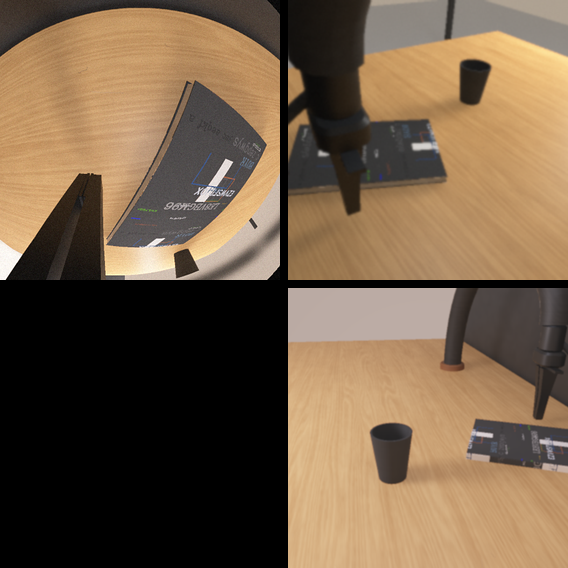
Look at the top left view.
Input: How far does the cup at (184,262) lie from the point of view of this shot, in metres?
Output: 0.21
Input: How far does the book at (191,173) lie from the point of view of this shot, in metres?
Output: 0.10
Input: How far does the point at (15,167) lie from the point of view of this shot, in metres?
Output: 0.09
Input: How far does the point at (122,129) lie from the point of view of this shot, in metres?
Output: 0.09
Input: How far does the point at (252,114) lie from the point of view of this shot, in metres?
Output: 0.11
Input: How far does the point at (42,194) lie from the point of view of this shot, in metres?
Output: 0.11
